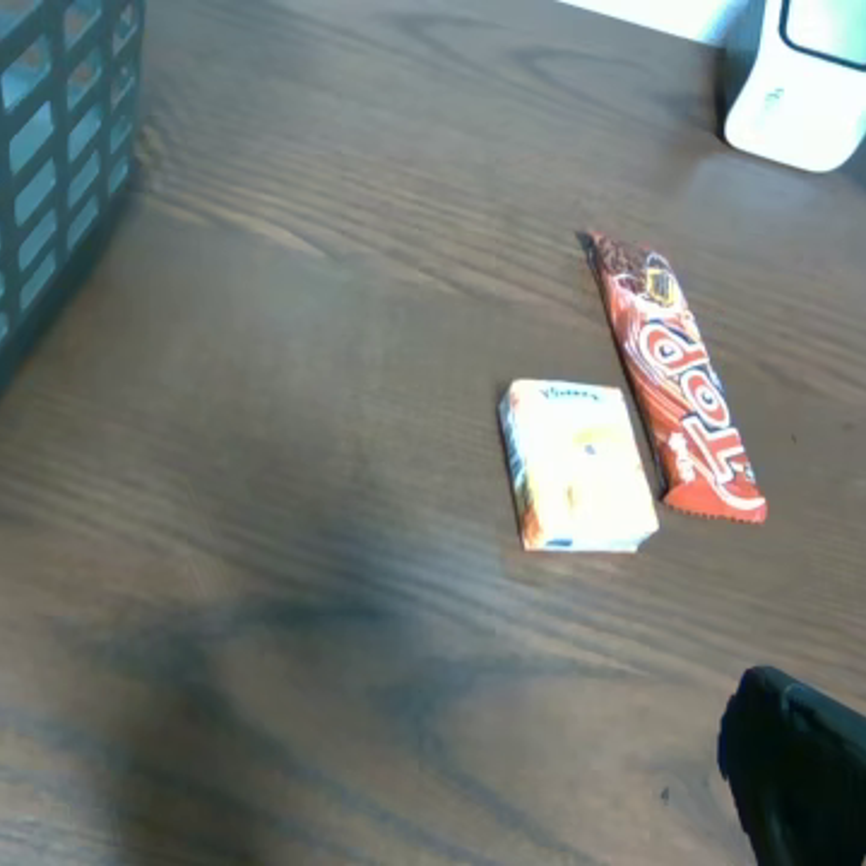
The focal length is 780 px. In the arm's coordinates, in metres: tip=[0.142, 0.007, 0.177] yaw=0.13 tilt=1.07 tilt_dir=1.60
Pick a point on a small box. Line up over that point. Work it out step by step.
Small box: pixel (573, 458)
Going straight down, the gripper lands: below the image
Gap right in the image ≈ 0.129 m
Gap up in the image ≈ 0.157 m
Image right, in the arm's axes = (cos(yaw), sin(yaw)) = (cos(0.13), sin(0.13)) = (0.992, 0.130)
Image up, in the arm's axes = (-sin(yaw), cos(yaw)) = (-0.130, 0.992)
Move = gap right * image right + gap up * image up = 0.129 * (0.992, 0.130) + 0.157 * (-0.130, 0.992) = (0.108, 0.173) m
Goal = tip + move = (0.142, 0.007) + (0.108, 0.173) = (0.250, 0.180) m
Distance to move = sqrt(0.108^2 + 0.173^2) = 0.204 m
Lined up before the move (within 0.02 m)? 0.204 >= 0.02, so no
